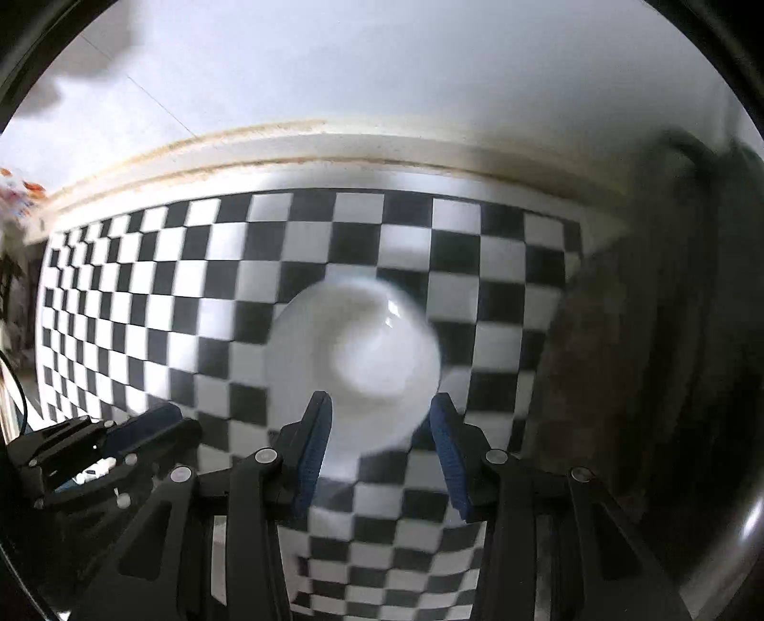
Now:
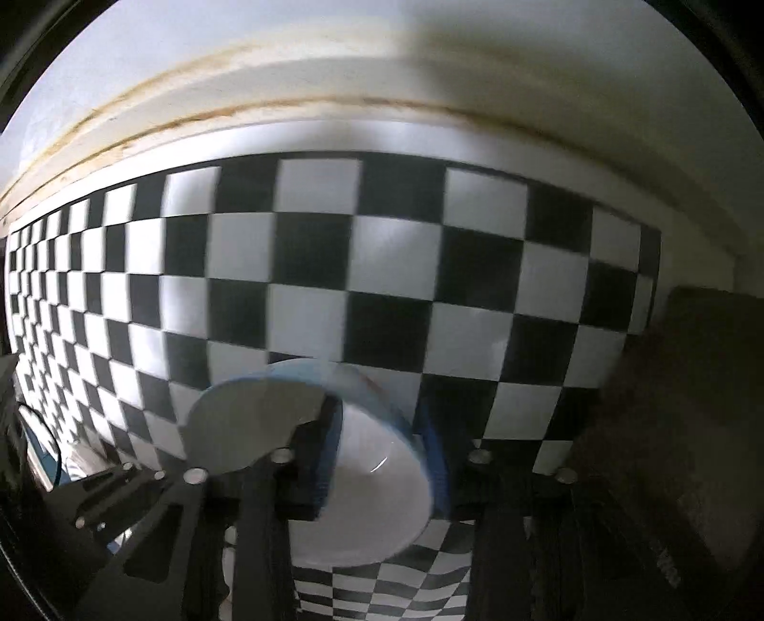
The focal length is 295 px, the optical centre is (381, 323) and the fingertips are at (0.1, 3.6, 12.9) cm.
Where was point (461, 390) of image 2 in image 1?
[452, 327]
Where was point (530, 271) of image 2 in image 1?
[486, 252]
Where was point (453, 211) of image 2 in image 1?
[437, 221]
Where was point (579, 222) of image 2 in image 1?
[517, 223]
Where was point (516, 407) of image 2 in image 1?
[491, 341]
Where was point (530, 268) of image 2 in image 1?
[486, 250]
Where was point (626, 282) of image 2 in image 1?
[556, 256]
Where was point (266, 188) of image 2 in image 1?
[326, 208]
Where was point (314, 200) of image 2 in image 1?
[357, 216]
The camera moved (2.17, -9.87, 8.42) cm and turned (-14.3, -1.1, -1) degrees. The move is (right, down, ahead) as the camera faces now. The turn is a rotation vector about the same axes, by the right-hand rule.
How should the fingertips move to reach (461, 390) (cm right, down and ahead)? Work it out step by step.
Same point in image 1: (452, 327)
Lens distortion: small
Without the rotation = (452, 327) rotated by (14.3, 1.1, 1) degrees = (461, 253)
Shift in y = 253 − 390 = -137 px
Pixels from centre = 253 − 323 = -70 px
Depth = (focal length × move down − pixels from centre × move ahead) / shift = (295 × (-9.87) − (-70) × 8.42) / (-137) = (-2911.65 − (-589.4)) / (-137) = -2322.25 / (-137) = 17.0 cm
Right of the camera ≈ 4.9 cm
Down from the camera ≈ 4.0 cm
Offset = (right, down, depth) − fingertips = (4.9, 4.0, 17.0) − (0.1, 3.6, 12.9) = (4.8, 0.4, 4.1) cm
Between the fingers? no
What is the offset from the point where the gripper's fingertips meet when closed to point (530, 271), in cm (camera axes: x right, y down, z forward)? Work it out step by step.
Same point in image 1: (486, 252)
Lens distortion: large, but it has little effect on this depth
Without the rotation = (486, 252) rotated by (14.3, 1.1, 1) degrees = (505, 169)
Shift in y = 169 − 271 = -102 px
Pixels from centre = 169 − 323 = -154 px
Depth = (focal length × move down − pixels from centre × move ahead) / shift = (295 × (-9.87) − (-154) × 8.42) / (-102) = (-2911.65 − (-1296.68)) / (-102) = -1614.97 / (-102) = 15.8 cm
Right of the camera ≈ 8.9 cm
Down from the camera ≈ -3.1 cm
Offset = (right, down, depth) − fingertips = (8.9, -3.1, 15.8) − (0.1, 3.6, 12.9) = (8.8, -6.7, 2.9) cm
Between the fingers? no
